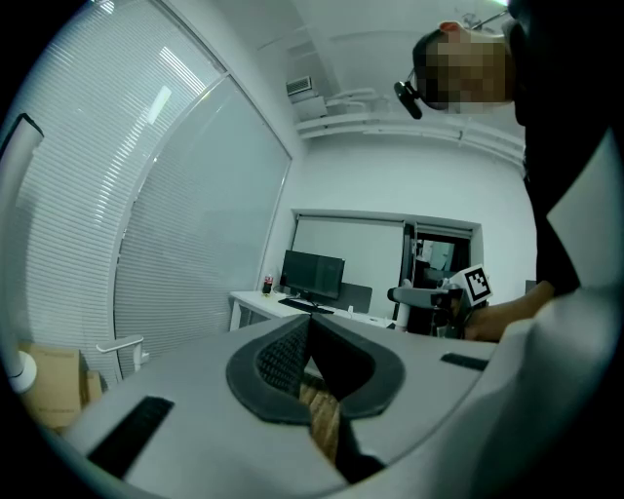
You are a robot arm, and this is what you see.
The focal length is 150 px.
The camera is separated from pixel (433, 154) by 1.3 meters.
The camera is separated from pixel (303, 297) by 1.4 meters.
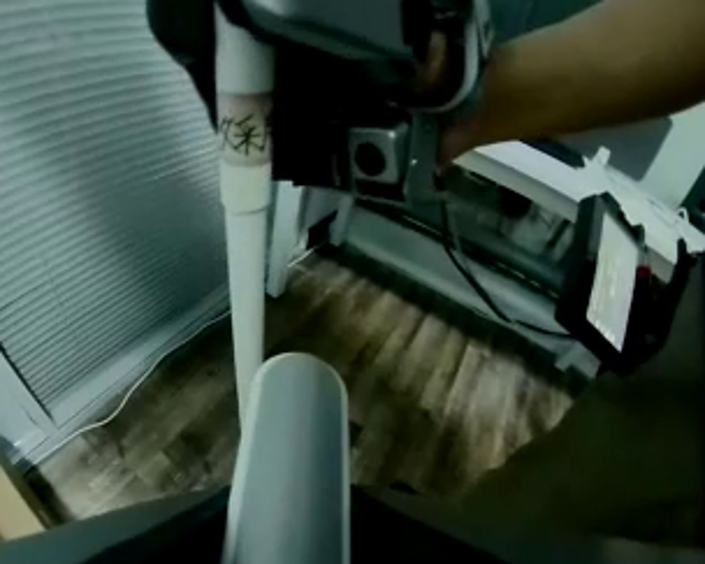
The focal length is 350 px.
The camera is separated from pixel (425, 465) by 0.9 meters.
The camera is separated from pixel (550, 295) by 1.5 meters.
